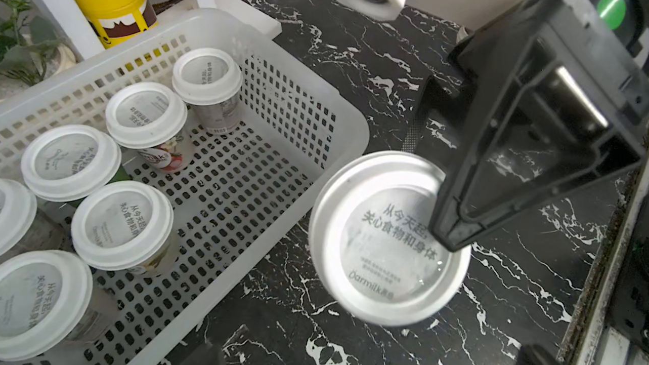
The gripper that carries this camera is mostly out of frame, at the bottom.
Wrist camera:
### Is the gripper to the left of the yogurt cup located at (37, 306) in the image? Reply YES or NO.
NO.

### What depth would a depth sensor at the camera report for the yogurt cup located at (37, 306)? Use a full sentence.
The image puts the yogurt cup located at (37, 306) at a depth of 246 millimeters.

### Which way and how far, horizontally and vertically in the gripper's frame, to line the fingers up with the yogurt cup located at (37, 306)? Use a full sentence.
The sideways and vertical offset from the gripper's axis to the yogurt cup located at (37, 306) is 243 millimeters left and 105 millimeters down.

